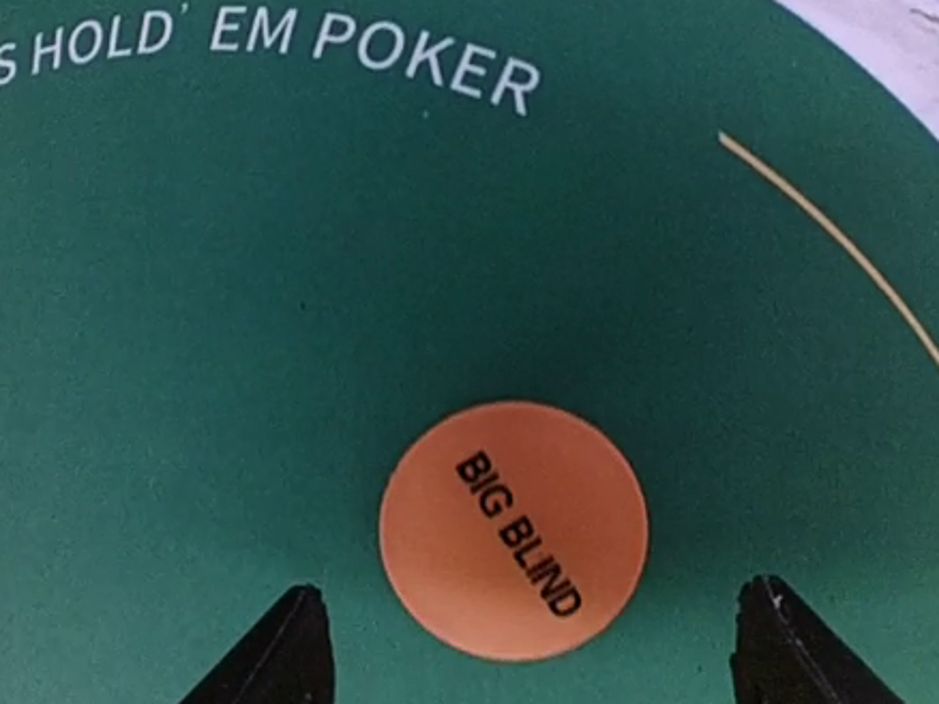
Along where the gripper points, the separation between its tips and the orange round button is 3.3cm.
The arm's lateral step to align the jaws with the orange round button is 0.3cm to the left.
